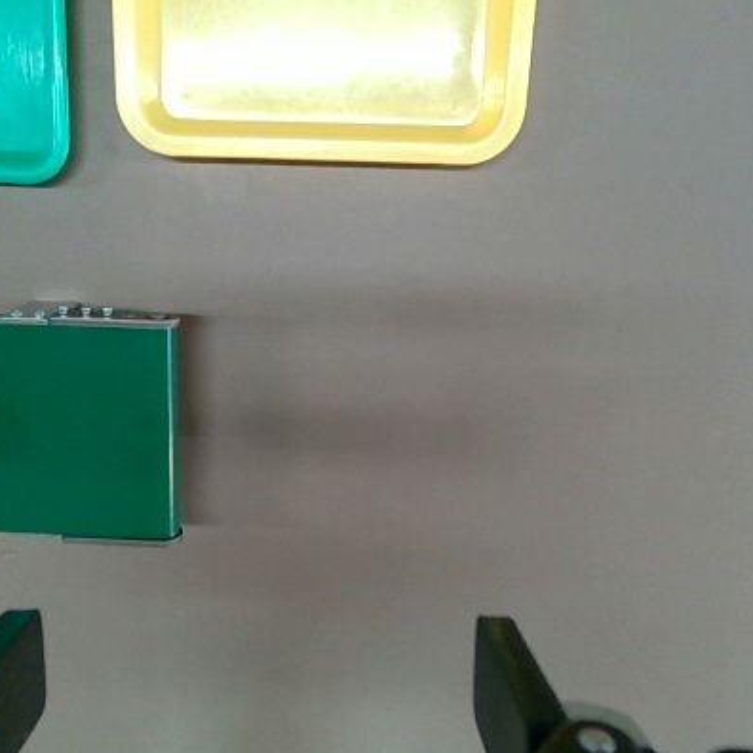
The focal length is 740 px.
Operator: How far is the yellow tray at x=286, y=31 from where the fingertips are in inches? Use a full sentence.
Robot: The yellow tray is located 16.9 inches from the end effector's fingertips.
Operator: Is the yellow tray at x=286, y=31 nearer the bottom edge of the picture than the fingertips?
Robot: No.
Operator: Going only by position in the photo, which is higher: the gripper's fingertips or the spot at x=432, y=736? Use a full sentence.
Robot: The gripper's fingertips are higher in the photo.
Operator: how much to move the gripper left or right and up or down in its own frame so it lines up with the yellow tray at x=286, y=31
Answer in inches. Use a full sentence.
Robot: The sideways and vertical offset from the gripper's axis to the yellow tray at x=286, y=31 is 0.2 inches left and 9.6 inches up.
